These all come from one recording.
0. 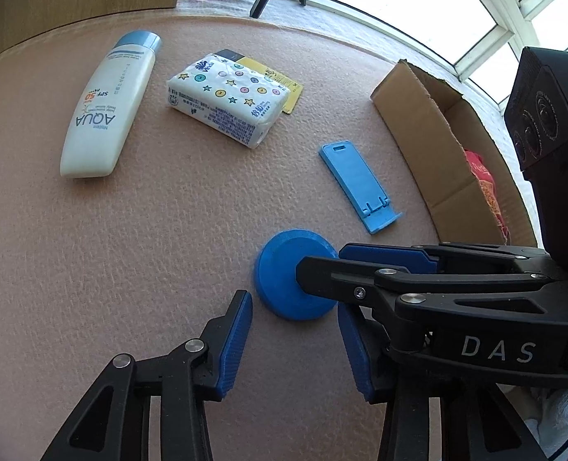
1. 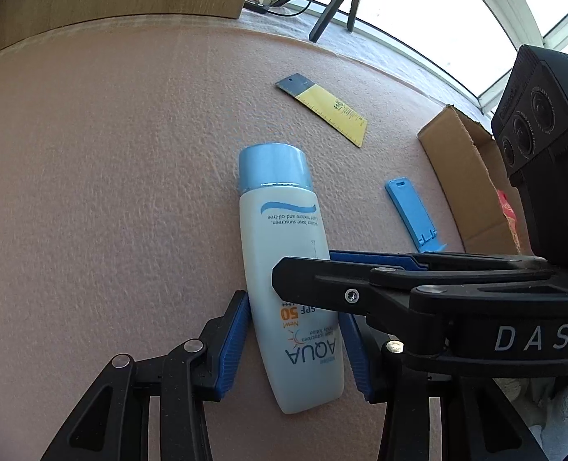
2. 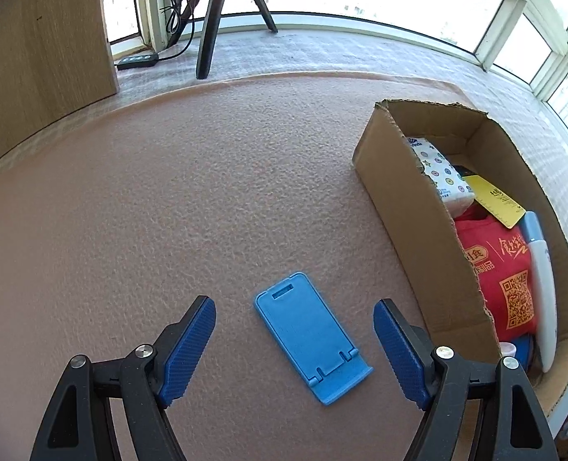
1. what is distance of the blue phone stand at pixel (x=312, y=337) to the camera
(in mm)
134 mm.
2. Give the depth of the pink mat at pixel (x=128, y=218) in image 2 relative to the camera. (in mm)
159 mm.
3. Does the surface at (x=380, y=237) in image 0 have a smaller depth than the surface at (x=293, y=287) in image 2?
No.
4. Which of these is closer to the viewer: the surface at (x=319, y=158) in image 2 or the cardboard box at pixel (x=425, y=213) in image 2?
The cardboard box at pixel (x=425, y=213) in image 2.
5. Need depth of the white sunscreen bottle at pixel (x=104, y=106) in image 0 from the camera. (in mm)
108 mm.
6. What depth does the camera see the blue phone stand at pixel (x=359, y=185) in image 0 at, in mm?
182 mm.
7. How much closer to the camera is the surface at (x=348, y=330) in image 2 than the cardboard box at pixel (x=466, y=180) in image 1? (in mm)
75 mm.
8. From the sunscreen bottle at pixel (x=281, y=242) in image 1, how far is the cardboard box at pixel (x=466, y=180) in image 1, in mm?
227 mm.
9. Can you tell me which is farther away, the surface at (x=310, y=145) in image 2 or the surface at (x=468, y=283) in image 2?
The surface at (x=310, y=145) in image 2.
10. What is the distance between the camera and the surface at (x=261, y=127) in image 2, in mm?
208 mm.
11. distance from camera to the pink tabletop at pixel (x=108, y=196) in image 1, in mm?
118 mm.
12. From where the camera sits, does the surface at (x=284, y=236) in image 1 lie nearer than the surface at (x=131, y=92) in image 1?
Yes.
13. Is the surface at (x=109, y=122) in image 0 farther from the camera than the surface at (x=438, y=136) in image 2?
No.
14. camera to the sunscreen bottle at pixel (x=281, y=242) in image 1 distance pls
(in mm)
116 mm.
